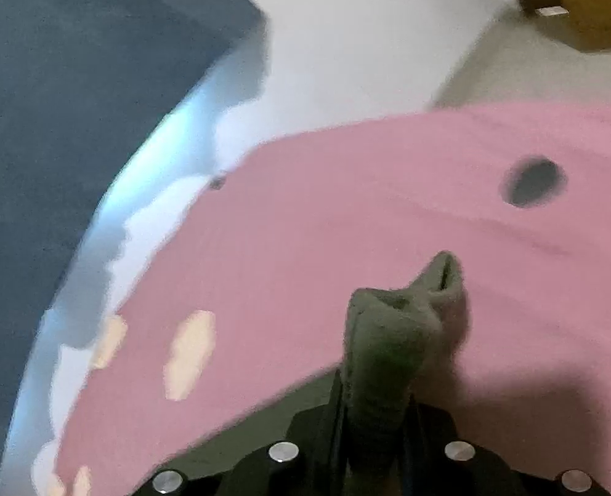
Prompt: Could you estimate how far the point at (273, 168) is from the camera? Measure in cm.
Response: ~52.2 cm

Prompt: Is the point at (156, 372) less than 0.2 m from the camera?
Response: no

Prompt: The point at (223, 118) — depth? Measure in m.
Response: ~0.836 m

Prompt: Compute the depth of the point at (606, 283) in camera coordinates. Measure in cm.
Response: ~12.0 cm

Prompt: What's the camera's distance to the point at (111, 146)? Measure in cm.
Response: ~65.1 cm

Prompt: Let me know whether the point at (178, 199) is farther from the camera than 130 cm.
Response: no

